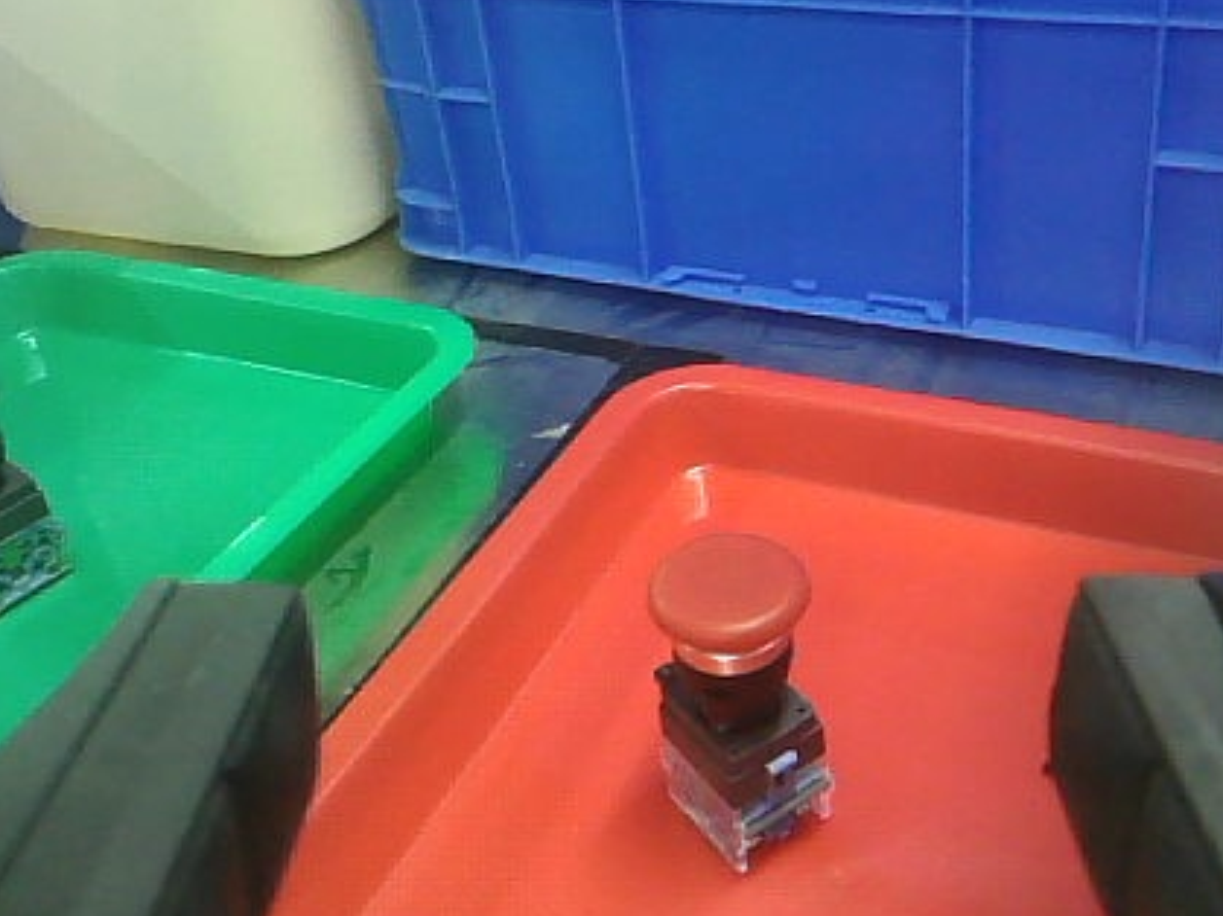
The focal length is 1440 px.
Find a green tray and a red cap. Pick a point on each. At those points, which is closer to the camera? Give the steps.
Green tray: at (211, 424), depth ≈ 55.9 cm
Red cap: at (731, 593), depth ≈ 33.4 cm
Compare the depths: 33.4 < 55.9
Answer: red cap
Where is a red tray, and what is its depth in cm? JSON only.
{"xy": [503, 882], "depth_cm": 36.3}
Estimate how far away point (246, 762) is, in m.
0.093
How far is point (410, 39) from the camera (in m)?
0.604
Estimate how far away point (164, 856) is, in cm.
8.1
